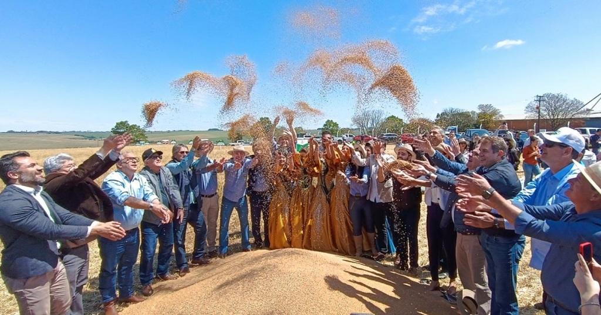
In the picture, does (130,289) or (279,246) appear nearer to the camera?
(130,289)

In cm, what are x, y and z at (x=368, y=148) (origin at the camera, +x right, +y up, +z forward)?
(107, 14, 504)

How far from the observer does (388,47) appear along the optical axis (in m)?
4.44

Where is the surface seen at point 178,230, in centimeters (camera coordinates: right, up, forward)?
(-172, -103, 456)

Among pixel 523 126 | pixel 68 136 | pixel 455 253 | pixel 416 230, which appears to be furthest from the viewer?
pixel 68 136

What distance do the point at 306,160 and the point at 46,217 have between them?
3263 millimetres

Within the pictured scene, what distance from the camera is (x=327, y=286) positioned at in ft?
10.1

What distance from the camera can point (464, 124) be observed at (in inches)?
1283

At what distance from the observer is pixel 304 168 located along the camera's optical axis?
5.03 meters

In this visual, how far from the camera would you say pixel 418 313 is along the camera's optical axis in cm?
298

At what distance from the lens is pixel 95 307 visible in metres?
3.73

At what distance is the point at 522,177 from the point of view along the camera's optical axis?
36.6ft

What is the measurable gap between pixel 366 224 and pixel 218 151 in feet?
52.3

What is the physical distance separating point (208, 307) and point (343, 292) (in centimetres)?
126

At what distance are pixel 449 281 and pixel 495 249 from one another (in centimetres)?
145

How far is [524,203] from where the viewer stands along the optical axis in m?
2.50

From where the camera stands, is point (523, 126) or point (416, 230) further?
point (523, 126)

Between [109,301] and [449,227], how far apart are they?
3.89m

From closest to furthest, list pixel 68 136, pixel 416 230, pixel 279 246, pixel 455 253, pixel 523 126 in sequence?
pixel 455 253
pixel 416 230
pixel 279 246
pixel 523 126
pixel 68 136

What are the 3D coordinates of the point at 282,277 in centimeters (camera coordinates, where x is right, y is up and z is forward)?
(-18, -118, 316)

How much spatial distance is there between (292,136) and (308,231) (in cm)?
151

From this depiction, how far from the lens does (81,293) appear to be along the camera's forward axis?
3.19 metres
